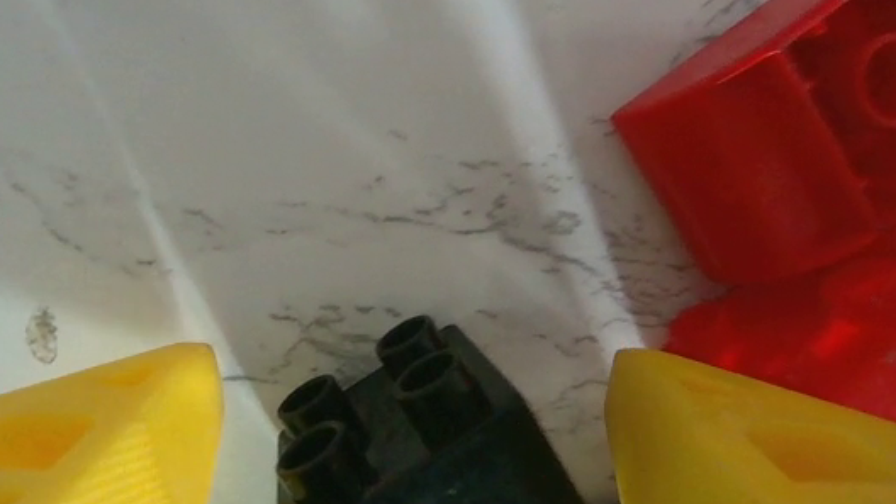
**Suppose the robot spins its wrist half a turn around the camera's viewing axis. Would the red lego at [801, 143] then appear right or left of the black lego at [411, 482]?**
left

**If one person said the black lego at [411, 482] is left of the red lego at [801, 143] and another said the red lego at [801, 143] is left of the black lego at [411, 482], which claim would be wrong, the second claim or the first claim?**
the second claim

